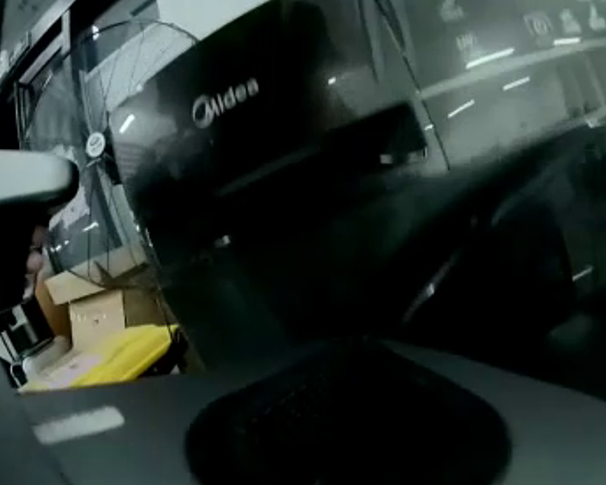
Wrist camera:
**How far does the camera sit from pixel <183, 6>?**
Approx. 81.2 cm.

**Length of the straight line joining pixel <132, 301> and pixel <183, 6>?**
Approx. 116.6 cm.

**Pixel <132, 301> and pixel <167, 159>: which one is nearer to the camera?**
Pixel <167, 159>.

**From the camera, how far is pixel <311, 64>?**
Approx. 12.1 cm.

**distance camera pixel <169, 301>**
Approx. 19.2 cm.

